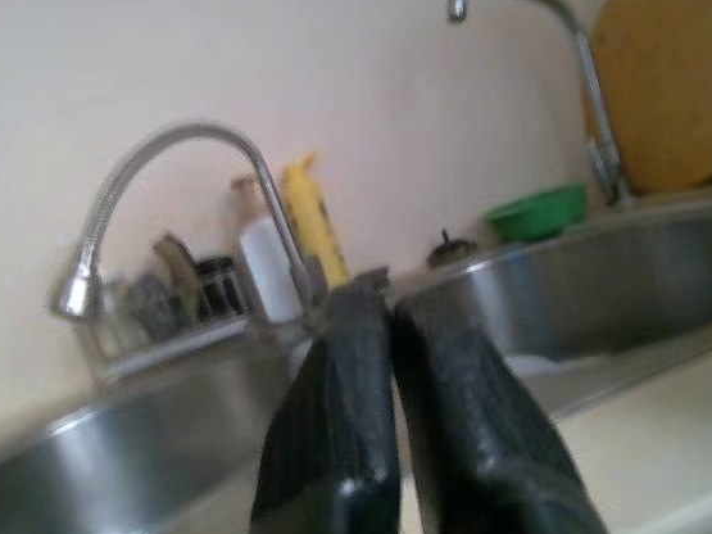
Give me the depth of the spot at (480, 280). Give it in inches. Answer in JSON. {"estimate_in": 24.9}
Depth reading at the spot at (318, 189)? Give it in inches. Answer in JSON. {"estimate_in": 26.0}
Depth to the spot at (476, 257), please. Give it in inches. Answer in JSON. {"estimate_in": 26.0}
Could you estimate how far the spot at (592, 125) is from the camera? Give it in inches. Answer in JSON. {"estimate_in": 29.3}
